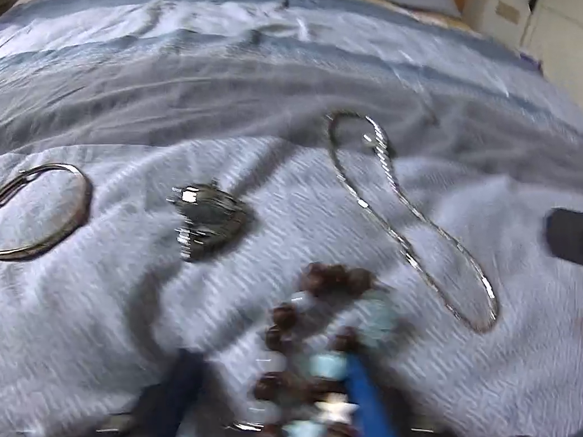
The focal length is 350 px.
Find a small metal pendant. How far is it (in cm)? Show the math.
Location: (209, 218)
Endpoints: (180, 226), (249, 208)
Apparent size = sqrt((249 - 180)**2 + (226 - 208)**2) = 71 px
Real size ~ 3.2 cm
Depth = focal length * real size / apparent size = 350 * 3.2 / 71 = 15.8 cm
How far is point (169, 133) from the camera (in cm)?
18.6
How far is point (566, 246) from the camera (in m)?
0.09
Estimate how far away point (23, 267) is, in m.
0.12
